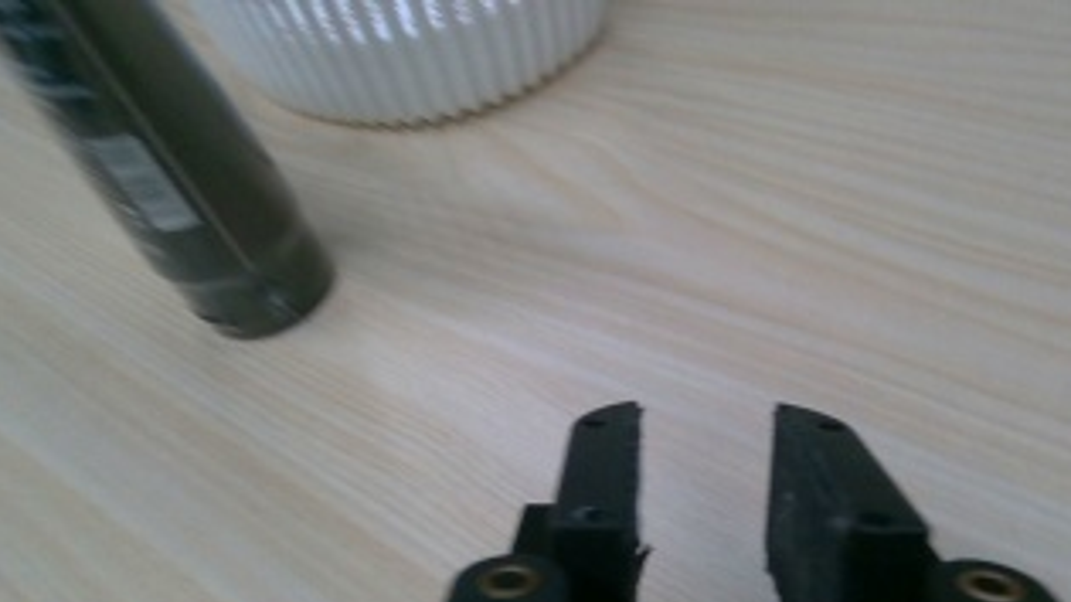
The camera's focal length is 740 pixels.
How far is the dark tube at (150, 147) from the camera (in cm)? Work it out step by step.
Physical size ~ 3.2 cm
Opposite edges: (95, 187), (222, 96)
Size in pixels = sqrt((222 - 95)**2 + (187 - 96)**2) = 156 px
Distance = focal length * physical size / size in pixels = 740 * 3.2 / 156 = 15.2 cm
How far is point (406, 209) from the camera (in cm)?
21.8
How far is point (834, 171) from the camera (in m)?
0.207
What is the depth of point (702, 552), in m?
0.147
